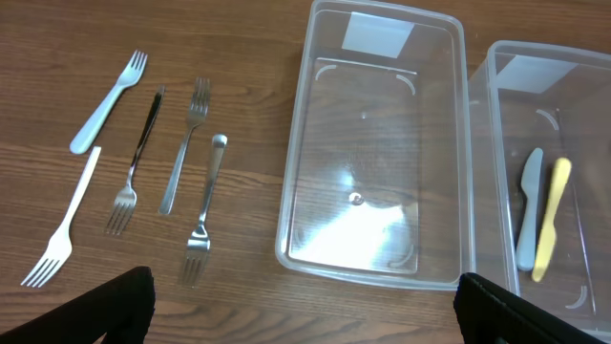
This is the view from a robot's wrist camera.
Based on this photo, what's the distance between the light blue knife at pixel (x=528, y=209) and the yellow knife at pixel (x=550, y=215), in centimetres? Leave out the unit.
3.1
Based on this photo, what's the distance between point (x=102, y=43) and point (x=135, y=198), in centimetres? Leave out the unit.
24.0
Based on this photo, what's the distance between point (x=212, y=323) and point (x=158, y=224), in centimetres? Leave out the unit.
12.9
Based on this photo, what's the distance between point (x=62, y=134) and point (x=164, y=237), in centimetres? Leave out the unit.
19.2
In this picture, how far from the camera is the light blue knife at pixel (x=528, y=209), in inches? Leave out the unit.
15.6
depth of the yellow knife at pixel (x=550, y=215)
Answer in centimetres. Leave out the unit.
39.8
